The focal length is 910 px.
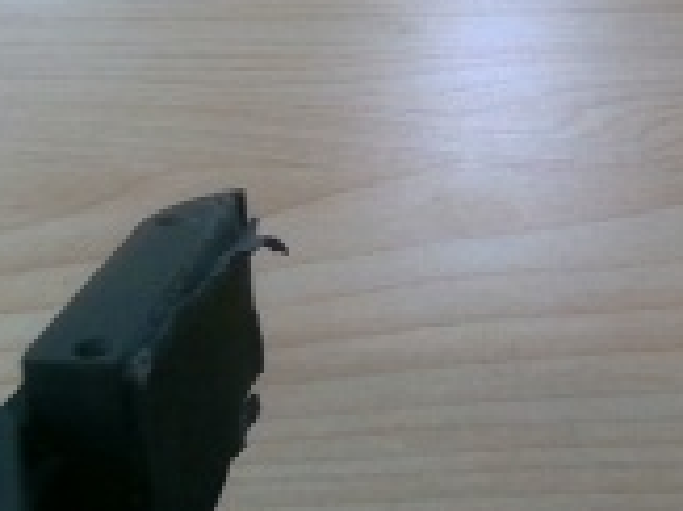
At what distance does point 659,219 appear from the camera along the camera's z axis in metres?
0.184

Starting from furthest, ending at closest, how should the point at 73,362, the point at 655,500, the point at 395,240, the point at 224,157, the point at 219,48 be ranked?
the point at 219,48 > the point at 224,157 > the point at 395,240 > the point at 655,500 > the point at 73,362

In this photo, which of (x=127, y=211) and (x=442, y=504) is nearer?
(x=442, y=504)

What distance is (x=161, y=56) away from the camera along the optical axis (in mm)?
237

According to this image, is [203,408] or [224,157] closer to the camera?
[203,408]

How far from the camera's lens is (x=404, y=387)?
0.157 meters

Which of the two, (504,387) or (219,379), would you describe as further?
(504,387)

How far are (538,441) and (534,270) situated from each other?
0.130 ft

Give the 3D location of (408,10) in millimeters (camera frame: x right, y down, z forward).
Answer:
(19, -68, 249)

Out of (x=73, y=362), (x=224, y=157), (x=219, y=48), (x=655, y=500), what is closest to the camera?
(x=73, y=362)

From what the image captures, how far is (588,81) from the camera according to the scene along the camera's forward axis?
221 mm

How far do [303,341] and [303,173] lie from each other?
0.048 meters

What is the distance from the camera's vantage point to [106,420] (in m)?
0.071

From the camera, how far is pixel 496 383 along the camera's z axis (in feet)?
0.513

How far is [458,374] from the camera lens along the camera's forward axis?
15.8cm

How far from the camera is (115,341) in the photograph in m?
0.073

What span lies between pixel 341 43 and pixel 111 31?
6.1cm

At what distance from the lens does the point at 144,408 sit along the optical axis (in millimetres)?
71

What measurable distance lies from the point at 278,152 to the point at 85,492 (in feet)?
0.457

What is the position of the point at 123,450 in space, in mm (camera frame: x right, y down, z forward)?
(-16, 15, 72)

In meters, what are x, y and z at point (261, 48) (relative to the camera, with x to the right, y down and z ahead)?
(-0.020, -0.054, 0.238)

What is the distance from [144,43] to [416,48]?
0.232 feet
